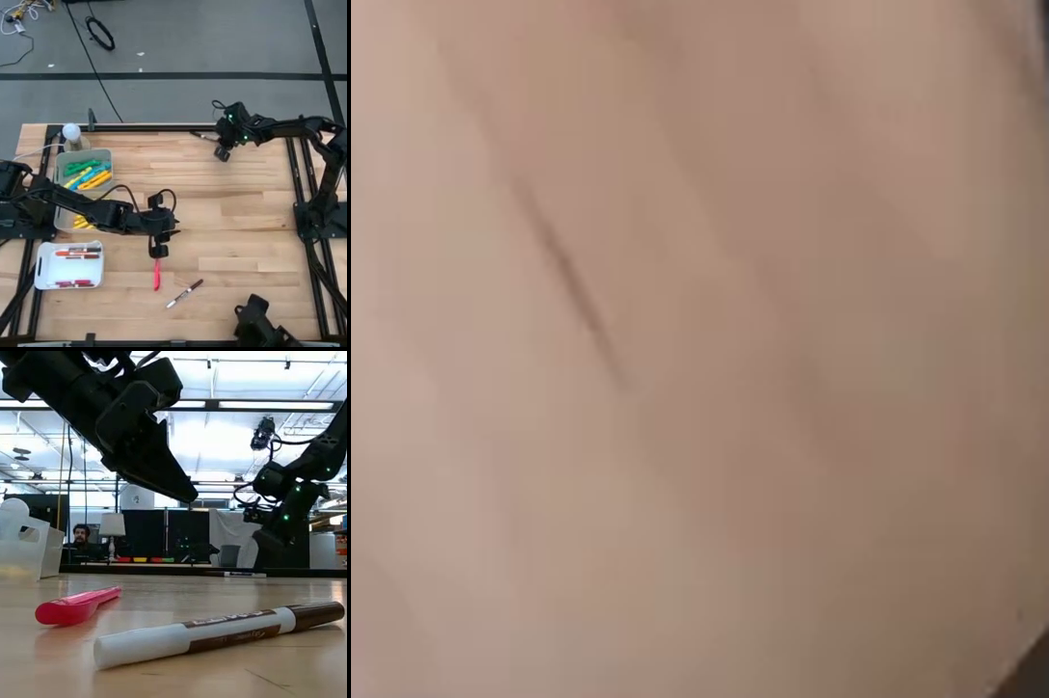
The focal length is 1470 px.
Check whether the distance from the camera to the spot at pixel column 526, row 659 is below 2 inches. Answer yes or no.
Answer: no
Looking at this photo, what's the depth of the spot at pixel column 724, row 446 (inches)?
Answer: 4.9 inches
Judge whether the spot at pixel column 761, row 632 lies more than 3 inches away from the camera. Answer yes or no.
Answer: yes
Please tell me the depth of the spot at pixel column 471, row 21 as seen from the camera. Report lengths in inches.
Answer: 5.4 inches
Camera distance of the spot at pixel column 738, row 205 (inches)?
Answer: 5.1 inches
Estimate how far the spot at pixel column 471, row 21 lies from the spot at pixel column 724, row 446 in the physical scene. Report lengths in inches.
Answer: 1.7 inches
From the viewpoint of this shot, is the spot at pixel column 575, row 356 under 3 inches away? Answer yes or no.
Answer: no
